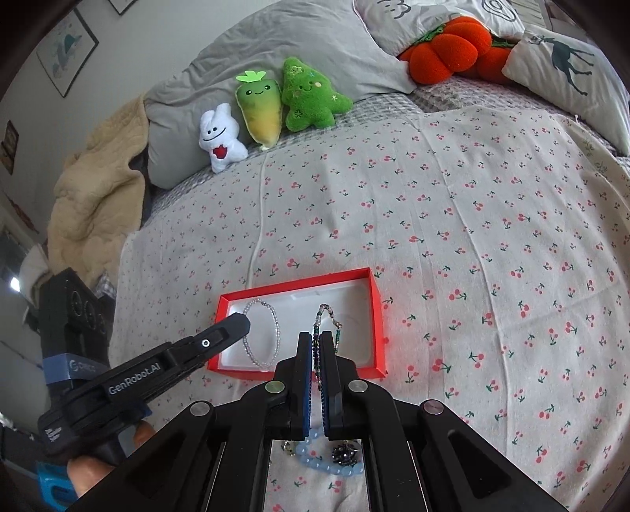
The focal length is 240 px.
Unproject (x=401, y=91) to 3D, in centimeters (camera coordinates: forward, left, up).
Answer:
(52.4, -24.6, 54.0)

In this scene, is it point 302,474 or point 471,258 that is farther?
point 471,258

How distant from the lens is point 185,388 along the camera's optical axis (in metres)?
0.280

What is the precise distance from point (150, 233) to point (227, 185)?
0.913ft

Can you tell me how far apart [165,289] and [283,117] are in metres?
0.489

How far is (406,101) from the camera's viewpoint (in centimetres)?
48.4

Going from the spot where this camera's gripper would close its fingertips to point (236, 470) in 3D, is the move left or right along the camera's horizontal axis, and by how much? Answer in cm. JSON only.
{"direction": "left", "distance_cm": 2.0}

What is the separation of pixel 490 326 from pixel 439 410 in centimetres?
17.9

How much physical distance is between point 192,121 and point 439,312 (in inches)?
30.16

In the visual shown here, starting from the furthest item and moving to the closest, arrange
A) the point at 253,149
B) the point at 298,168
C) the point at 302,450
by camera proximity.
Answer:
the point at 253,149 → the point at 298,168 → the point at 302,450

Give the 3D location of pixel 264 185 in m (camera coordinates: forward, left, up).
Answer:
(0.406, 0.092, 0.165)

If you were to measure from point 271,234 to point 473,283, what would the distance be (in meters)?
0.291

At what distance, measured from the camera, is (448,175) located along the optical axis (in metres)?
0.290

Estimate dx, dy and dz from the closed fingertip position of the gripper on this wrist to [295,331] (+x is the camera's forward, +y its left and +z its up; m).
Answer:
(0.107, 0.022, -0.018)

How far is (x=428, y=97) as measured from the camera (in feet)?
1.490

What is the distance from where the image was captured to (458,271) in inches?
8.96

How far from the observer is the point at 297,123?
490 mm

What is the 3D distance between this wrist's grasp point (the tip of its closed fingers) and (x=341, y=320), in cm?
9.6

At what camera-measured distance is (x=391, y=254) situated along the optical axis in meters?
0.268

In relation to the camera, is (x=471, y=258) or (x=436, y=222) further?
(x=436, y=222)

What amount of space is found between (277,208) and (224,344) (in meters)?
0.281

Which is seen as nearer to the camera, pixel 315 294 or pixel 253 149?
pixel 315 294

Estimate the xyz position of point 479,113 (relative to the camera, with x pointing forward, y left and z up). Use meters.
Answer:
(0.290, -0.297, 0.298)

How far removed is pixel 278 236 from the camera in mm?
359

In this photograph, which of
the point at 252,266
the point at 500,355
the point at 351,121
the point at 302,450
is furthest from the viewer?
the point at 351,121

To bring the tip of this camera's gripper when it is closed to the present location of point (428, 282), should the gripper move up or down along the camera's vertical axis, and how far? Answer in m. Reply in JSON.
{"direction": "up", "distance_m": 0.031}

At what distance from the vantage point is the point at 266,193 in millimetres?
399
